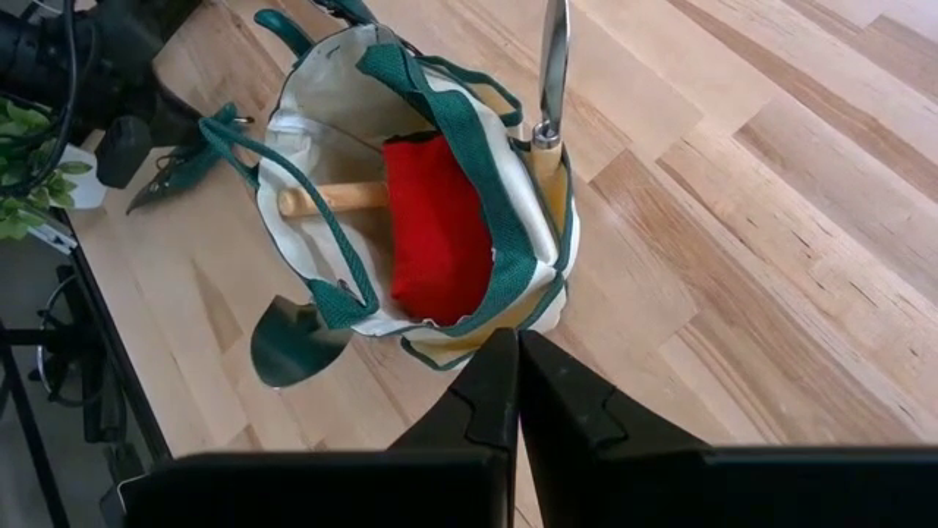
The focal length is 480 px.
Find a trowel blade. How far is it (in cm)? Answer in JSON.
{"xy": [286, 342], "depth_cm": 22.5}
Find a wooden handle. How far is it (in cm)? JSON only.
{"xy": [340, 198], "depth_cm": 28.6}
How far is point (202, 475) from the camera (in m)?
0.034
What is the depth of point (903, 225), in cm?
27.8
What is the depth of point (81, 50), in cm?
35.7
